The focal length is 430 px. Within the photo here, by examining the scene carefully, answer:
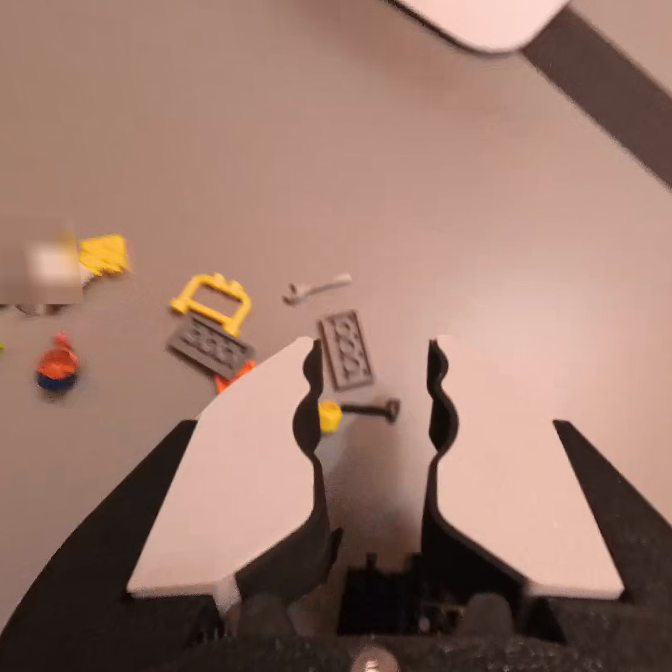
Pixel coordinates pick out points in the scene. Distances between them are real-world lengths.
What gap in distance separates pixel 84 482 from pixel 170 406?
4.1 cm

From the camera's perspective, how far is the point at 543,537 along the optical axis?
6.4 centimetres

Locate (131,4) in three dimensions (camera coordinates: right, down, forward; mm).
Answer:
(-100, -165, 247)

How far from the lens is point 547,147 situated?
0.216 m

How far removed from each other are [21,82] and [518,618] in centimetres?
29.1

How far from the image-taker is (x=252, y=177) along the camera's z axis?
0.213 meters

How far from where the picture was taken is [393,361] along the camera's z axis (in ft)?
0.599

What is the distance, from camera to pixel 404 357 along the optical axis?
0.183 metres

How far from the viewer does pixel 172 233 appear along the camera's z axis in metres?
0.204

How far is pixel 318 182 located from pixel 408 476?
139mm

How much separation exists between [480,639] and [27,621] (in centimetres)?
6.0

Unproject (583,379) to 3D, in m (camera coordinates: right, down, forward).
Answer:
(0.109, 0.020, 0.178)

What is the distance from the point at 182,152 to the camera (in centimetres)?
21.8

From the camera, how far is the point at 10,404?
18.1 centimetres

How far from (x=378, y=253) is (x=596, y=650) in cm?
16.9

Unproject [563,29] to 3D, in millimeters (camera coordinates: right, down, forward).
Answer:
(126, -165, 241)

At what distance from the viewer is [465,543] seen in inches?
2.51
